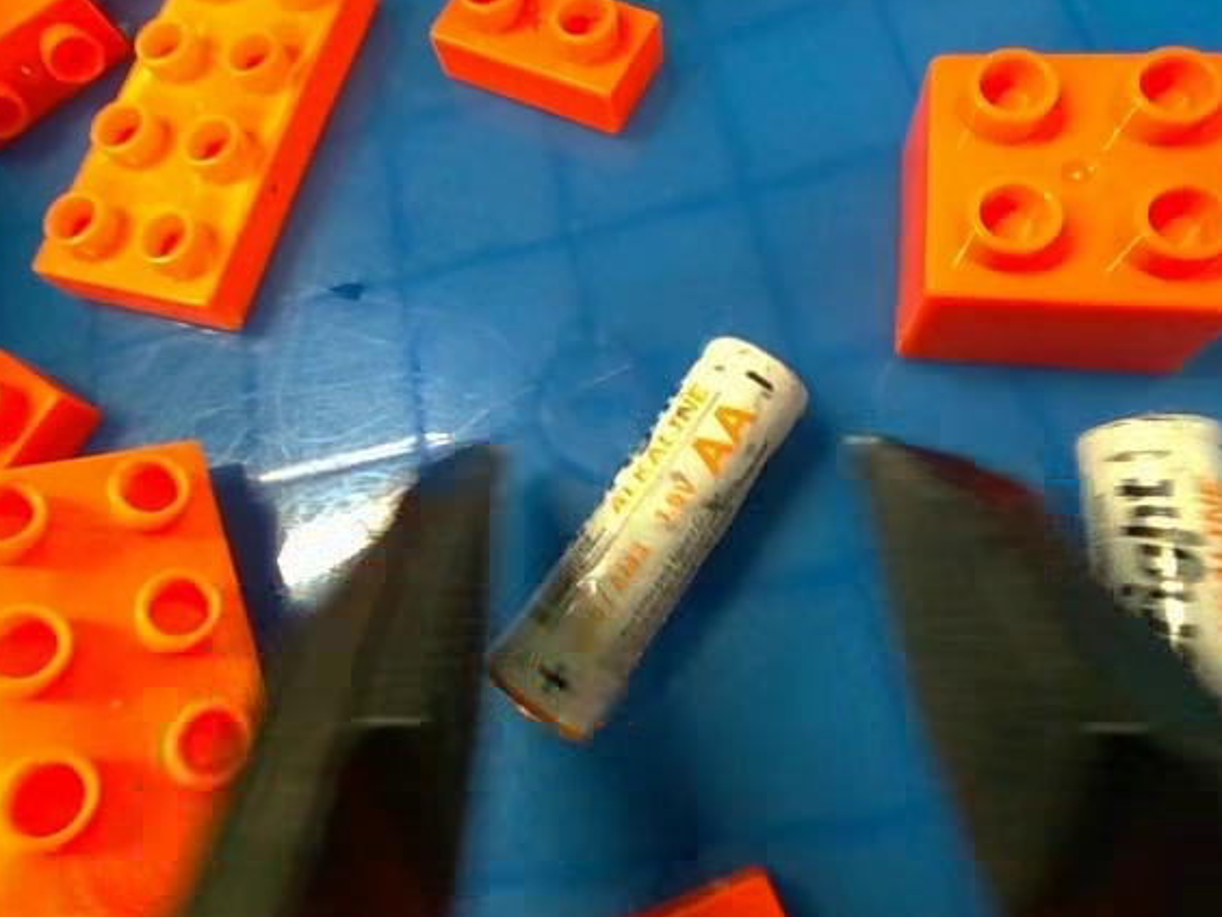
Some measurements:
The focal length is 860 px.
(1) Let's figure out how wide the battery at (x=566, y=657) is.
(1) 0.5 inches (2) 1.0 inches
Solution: (1) 0.5 inches
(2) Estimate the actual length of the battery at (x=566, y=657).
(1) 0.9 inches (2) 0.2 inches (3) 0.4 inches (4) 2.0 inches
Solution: (4) 2.0 inches
